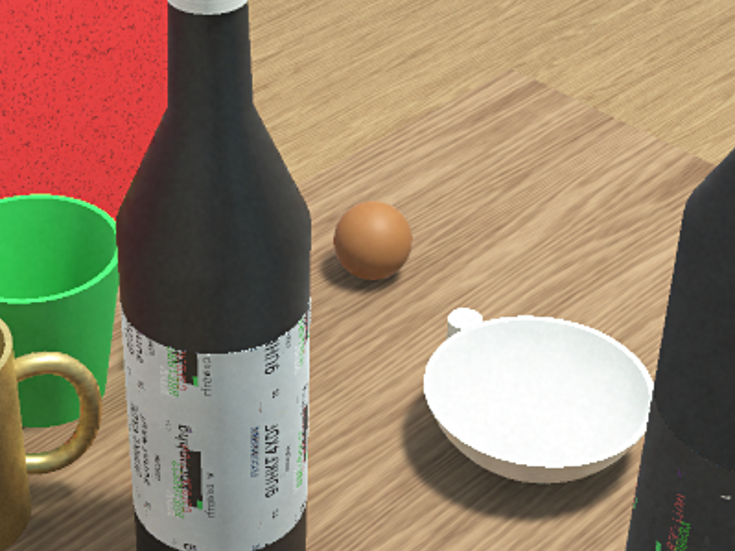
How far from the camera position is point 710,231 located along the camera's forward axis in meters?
0.597

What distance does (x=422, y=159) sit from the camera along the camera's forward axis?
1.067 m

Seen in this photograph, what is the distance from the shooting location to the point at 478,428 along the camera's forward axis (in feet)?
2.847

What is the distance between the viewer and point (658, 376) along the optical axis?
651 millimetres

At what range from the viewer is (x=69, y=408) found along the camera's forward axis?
86.0cm

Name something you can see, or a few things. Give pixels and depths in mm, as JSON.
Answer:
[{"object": "ball", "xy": [373, 240], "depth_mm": 940}, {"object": "cup", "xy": [39, 266], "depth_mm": 886}, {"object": "bottle", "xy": [216, 314], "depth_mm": 666}]

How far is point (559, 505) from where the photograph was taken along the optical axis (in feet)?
2.730
